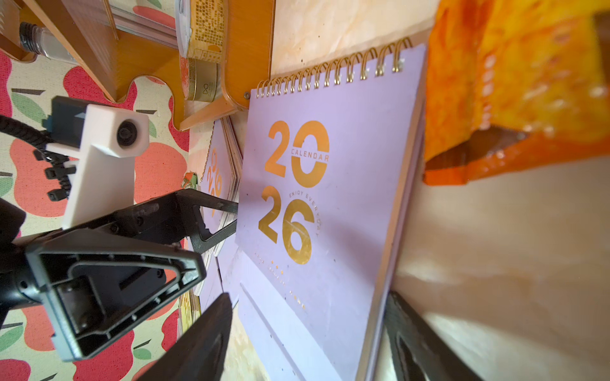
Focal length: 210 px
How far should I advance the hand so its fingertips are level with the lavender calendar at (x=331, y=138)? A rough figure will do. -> about 2 inches
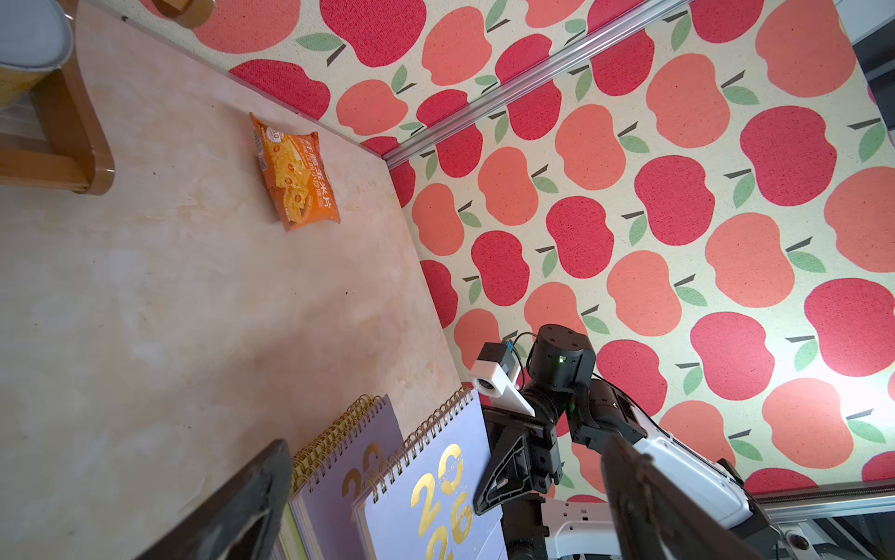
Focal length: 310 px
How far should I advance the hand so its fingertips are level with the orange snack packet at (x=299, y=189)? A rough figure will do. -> about 13 inches
